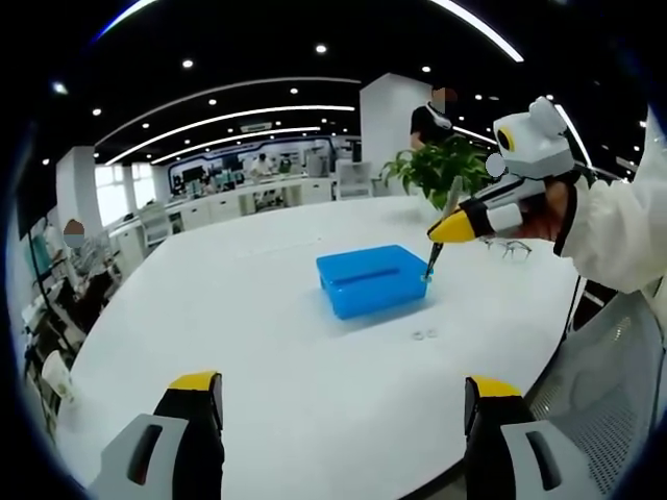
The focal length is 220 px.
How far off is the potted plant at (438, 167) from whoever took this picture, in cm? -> 59.8
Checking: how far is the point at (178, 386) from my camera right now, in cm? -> 6.4
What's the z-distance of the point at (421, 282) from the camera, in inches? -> 13.1
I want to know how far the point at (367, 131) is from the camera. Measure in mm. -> 3206
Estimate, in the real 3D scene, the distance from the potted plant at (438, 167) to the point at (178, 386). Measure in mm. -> 746
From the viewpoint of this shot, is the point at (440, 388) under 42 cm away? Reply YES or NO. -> YES
